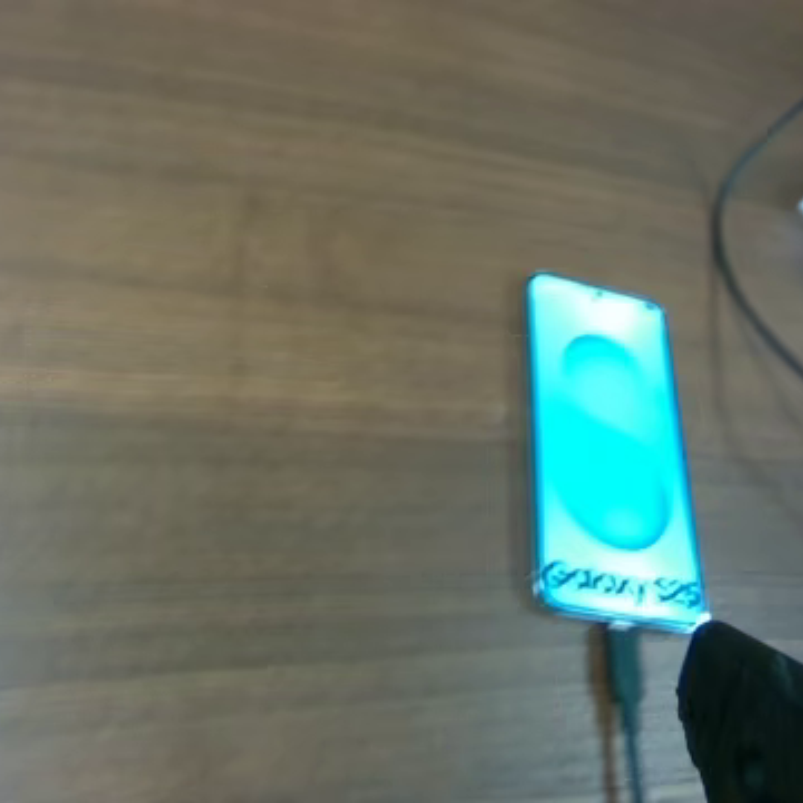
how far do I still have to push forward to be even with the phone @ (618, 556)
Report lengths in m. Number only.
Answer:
0.146
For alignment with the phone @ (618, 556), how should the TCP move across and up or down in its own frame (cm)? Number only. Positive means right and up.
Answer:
(10.4, -9.8)
